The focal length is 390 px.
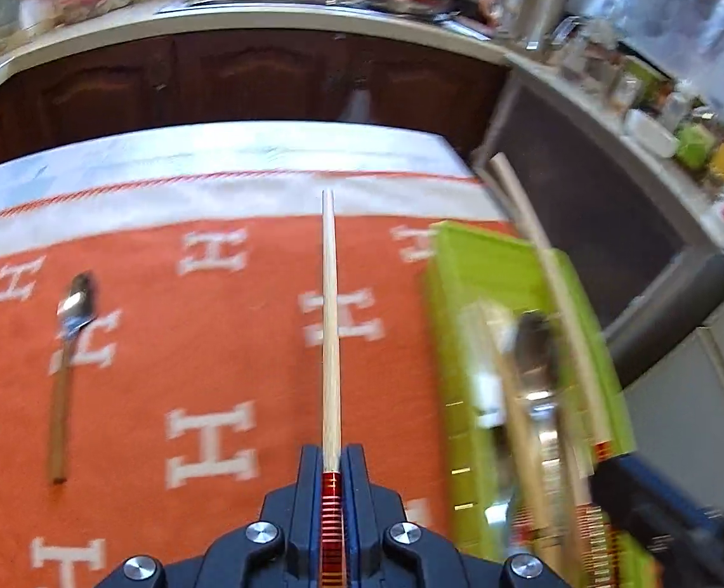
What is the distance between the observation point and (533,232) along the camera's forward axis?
0.163 m

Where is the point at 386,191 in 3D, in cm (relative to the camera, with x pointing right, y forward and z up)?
(2.5, 37.5, 10.1)

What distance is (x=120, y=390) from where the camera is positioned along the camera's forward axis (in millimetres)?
190

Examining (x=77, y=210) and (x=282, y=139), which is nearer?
(x=77, y=210)

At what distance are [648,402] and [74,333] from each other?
76.0 centimetres

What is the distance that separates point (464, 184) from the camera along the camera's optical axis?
0.425 m

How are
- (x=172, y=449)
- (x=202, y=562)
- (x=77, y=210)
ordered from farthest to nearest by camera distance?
(x=77, y=210) → (x=172, y=449) → (x=202, y=562)

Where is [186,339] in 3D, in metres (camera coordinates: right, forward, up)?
(-0.108, 0.222, -0.026)

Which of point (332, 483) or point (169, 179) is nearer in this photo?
point (332, 483)

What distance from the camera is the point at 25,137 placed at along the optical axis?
1.837 ft

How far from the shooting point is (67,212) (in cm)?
27.9

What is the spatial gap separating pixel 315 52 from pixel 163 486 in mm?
802

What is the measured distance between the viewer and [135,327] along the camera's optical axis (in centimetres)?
22.0

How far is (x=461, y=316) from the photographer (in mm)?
220

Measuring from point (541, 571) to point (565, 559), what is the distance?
5.91 inches

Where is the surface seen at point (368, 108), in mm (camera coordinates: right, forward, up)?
(22, 811, 420)

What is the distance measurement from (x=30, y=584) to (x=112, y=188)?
1.097ft

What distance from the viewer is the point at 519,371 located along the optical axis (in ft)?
0.740

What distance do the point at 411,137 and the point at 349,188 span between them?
0.187 meters

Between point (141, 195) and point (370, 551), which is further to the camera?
point (141, 195)

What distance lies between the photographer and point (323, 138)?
0.437m

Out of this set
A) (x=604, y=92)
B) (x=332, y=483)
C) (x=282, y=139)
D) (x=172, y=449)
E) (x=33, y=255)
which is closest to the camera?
(x=332, y=483)

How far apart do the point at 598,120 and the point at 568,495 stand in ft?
2.115
